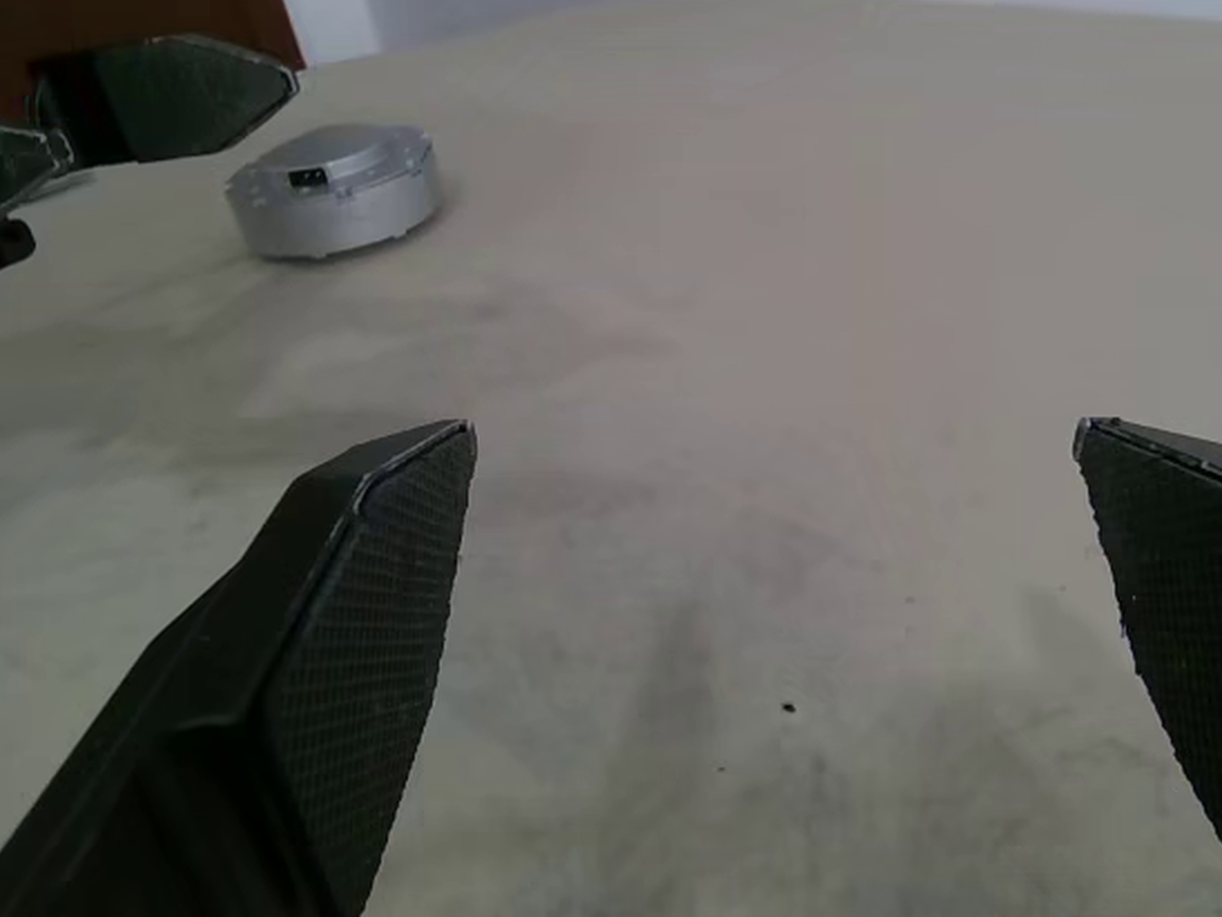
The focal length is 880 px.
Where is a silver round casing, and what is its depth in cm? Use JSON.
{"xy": [335, 190], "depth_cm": 37.9}
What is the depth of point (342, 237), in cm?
38.9
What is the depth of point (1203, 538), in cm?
7.9
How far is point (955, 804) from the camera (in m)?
0.155
